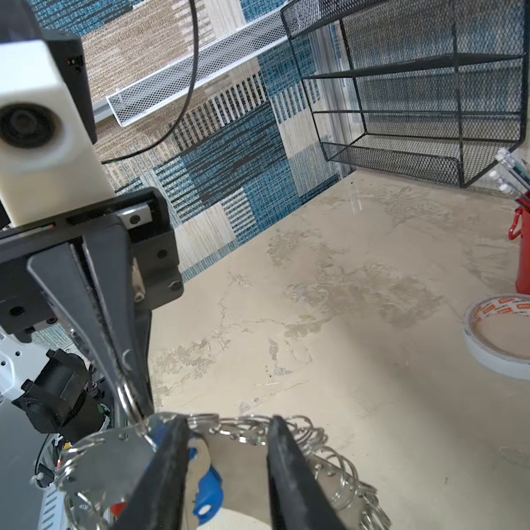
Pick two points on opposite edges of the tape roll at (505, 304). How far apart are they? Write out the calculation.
Physical size ≈ 9.4 cm
Edges: (515, 378), (529, 295)
Size in the image = √((529 − 515)² + (378 − 295)²) = 84 px
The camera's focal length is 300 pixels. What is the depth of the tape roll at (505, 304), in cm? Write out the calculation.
Depth = focal length × physical size / size in the image = 300 × 9.4 / 84 = 33.6 cm
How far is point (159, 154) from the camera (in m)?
0.68
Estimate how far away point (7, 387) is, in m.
0.38
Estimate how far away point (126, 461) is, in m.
0.11
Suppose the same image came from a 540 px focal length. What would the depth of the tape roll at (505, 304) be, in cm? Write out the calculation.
Depth = focal length × physical size / size in the image = 540 × 9.4 / 84 = 60.4 cm
